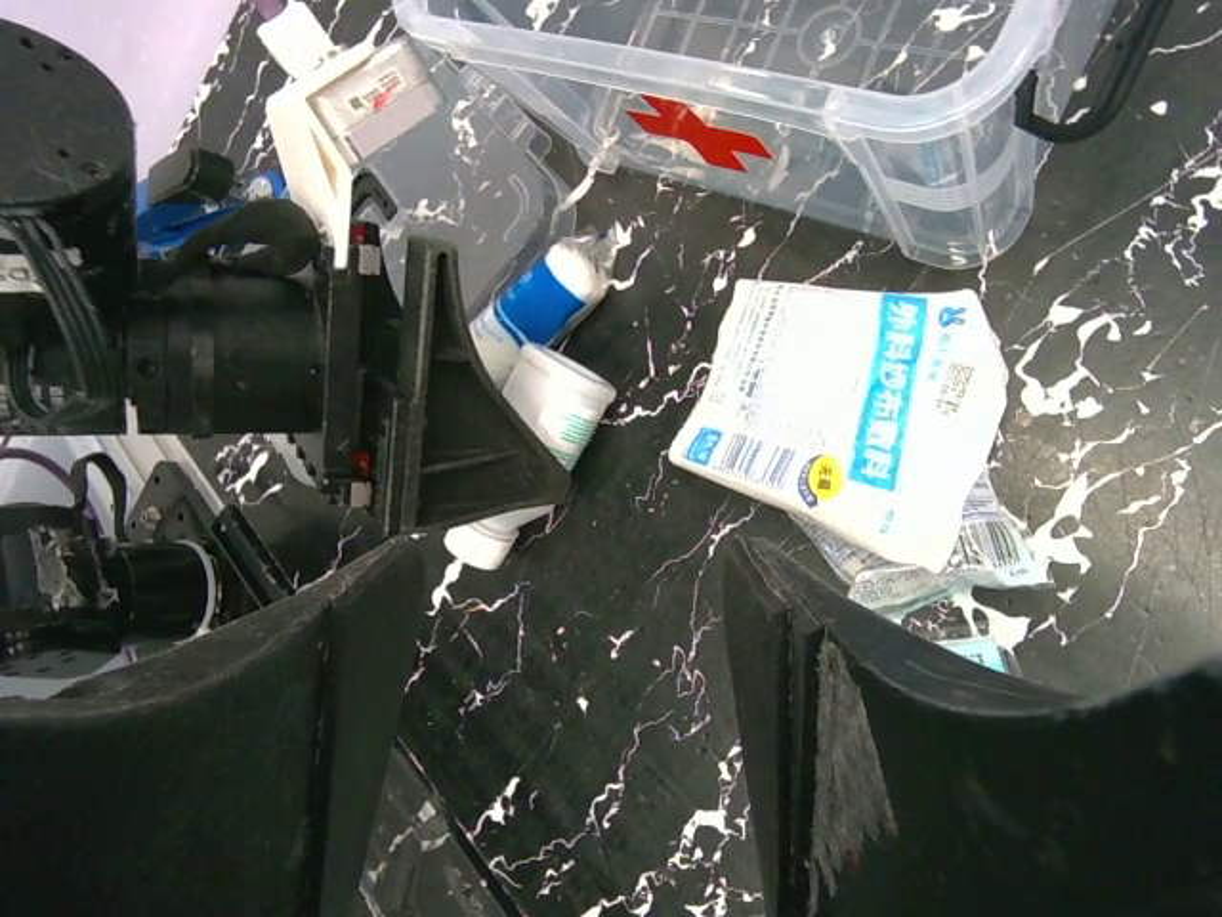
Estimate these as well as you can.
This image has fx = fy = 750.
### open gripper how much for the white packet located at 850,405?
11.1 cm.

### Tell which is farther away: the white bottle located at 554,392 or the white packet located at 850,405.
The white bottle.

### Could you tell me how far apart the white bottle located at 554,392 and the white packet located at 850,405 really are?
11.9 cm.

